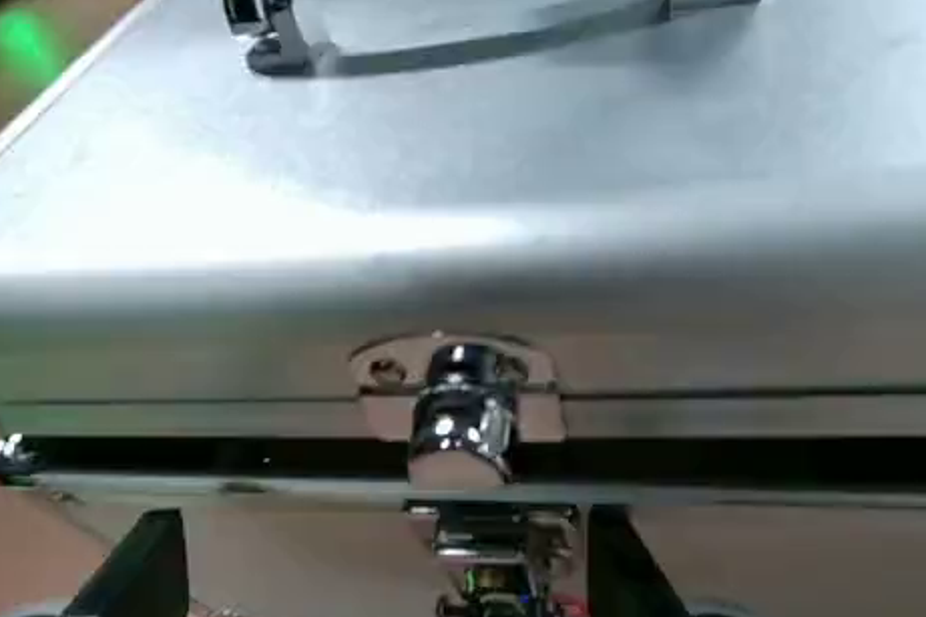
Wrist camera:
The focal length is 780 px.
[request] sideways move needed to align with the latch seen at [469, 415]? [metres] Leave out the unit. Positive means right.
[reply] 0.014
